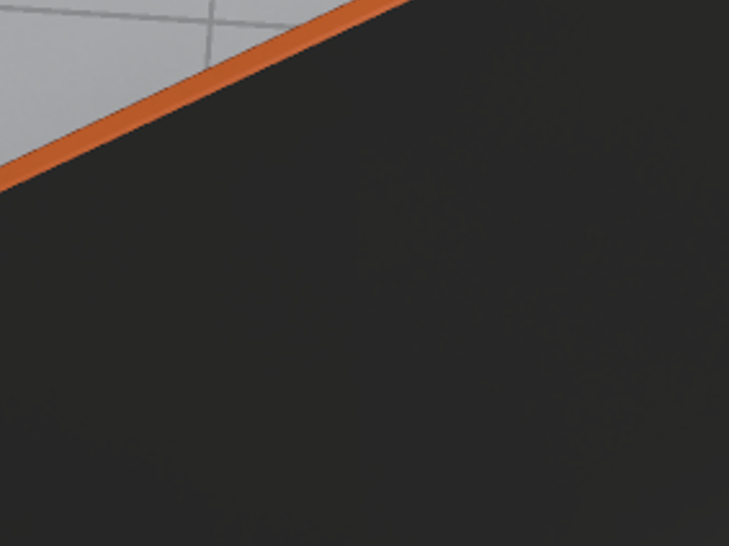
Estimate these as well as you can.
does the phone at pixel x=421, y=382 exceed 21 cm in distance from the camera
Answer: No
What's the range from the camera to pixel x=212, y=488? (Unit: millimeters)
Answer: 151 mm
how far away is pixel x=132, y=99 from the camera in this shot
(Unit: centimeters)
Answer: 15.3 cm
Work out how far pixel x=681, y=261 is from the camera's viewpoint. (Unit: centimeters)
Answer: 15.3 cm
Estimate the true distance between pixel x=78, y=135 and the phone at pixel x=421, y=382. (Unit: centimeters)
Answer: 4.0 cm
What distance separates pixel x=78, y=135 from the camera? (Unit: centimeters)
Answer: 14.6 cm
